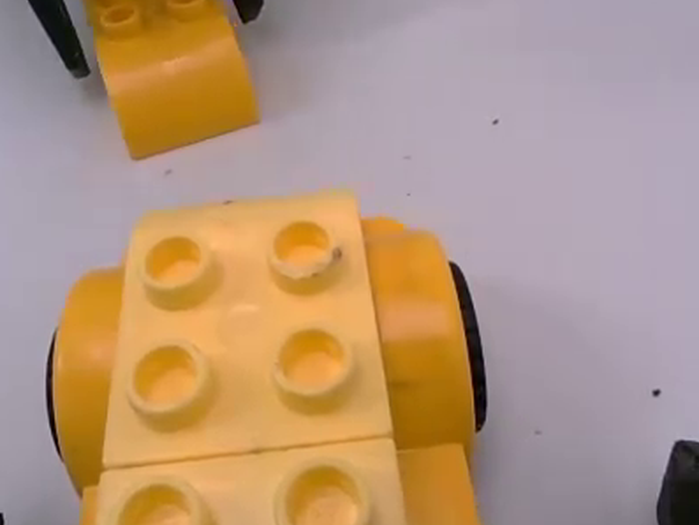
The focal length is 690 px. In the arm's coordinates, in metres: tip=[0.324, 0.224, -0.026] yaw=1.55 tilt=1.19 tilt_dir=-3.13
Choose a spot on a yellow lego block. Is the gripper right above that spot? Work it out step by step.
Yellow lego block: at (168, 51)
Spot straight below the gripper: (325, 485)
Gap right in the image ≈ -0.035 m
Gap up in the image ≈ 0.100 m
Image right, in the arm's axes = (cos(yaw), sin(yaw)) = (cos(1.55), sin(1.55)) = (0.021, 1.000)
Image up, in the arm's axes = (-sin(yaw), cos(yaw)) = (-1.000, 0.021)
Move = gap right · image right + gap up · image up = -0.035 · (0.021, 1.000) + 0.100 · (-1.000, 0.021) = (-0.101, -0.033) m
New position = tip + move = (0.324, 0.224) + (-0.101, -0.033) = (0.223, 0.191) m
Distance to move = √((-0.101)² + (-0.033)²) = 0.106 m
Lined up (within 0.02 m)? 0.106 ≥ 0.02, so no
